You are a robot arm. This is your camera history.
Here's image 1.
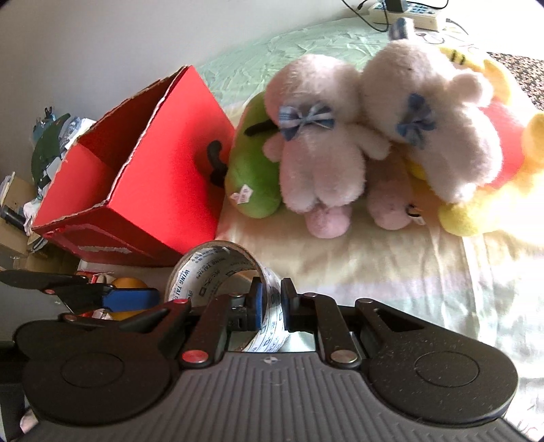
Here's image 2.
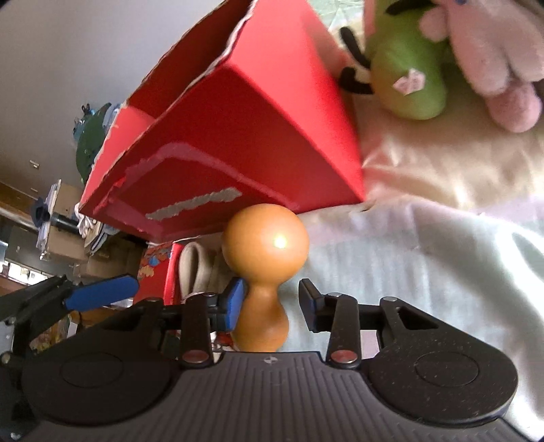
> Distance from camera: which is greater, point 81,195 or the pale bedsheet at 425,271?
Point 81,195
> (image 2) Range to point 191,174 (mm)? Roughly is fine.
Around 139 mm
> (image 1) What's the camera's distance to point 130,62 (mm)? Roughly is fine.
Around 530 mm
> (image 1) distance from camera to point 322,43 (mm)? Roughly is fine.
Around 389 mm
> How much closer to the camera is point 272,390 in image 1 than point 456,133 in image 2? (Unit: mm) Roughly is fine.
80 mm
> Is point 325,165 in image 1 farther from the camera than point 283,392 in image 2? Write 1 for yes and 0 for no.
1
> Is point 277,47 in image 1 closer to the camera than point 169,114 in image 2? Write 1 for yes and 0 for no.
0
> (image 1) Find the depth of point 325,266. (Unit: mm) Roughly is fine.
Around 194 mm
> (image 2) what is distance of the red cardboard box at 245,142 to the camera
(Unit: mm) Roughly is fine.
Around 111 mm
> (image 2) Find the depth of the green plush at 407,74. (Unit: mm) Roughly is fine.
Around 113 mm
